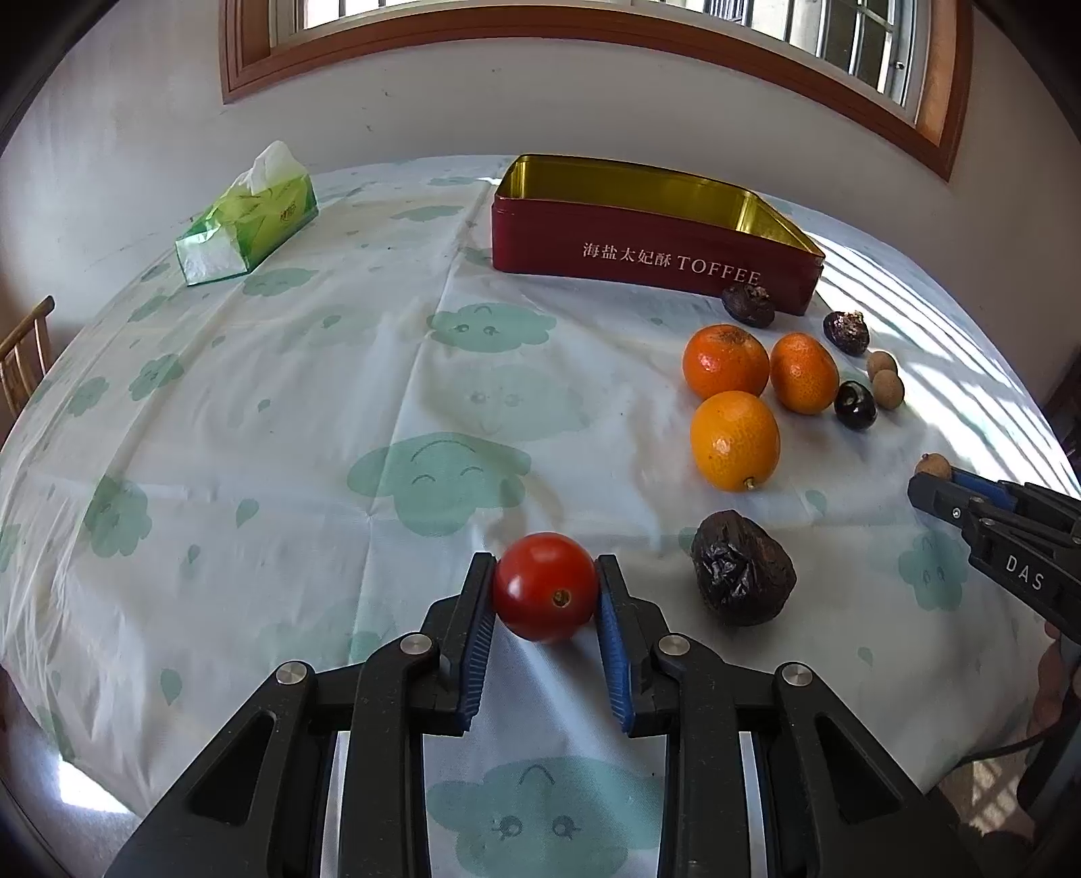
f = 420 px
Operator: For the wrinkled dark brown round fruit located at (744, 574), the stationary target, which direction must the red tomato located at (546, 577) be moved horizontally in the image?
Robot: Right.
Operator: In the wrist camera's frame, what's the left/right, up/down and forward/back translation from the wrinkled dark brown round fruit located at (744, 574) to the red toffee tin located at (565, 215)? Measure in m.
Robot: Left by 0.043 meters; up by 0.174 meters; forward by 0.112 meters.
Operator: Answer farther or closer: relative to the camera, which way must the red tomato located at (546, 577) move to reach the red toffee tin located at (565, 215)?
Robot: Farther.
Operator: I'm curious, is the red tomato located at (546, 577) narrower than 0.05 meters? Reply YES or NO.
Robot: YES.
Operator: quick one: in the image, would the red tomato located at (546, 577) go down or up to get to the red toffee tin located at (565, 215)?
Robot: Up.
